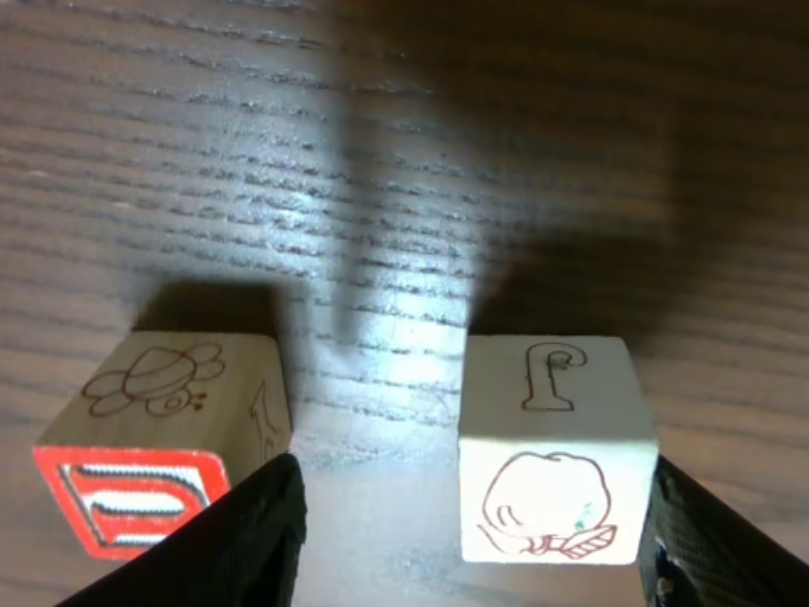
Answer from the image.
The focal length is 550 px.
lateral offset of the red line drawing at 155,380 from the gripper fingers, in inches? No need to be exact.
Left: 2 in.

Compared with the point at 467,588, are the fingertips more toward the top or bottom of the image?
Top.

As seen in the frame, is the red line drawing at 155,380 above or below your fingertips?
Above.

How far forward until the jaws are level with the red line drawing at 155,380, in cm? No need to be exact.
1 cm.

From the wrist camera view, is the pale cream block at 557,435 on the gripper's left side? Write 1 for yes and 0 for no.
0

